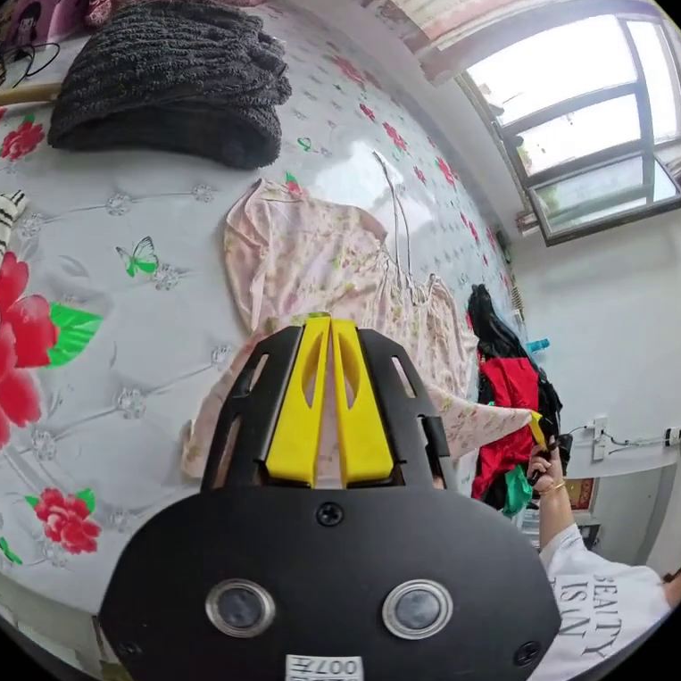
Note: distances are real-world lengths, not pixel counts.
Measured point to point, the point at (485,482) and the point at (160,350) are 94.5 cm apart.
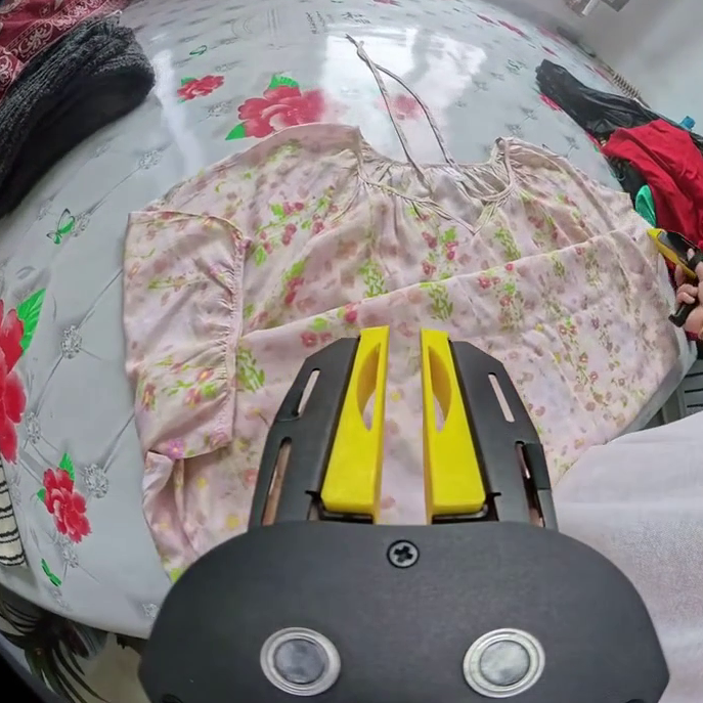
Measured point to point, the point at (496,321) and the point at (242,144) are 33.4 cm apart.
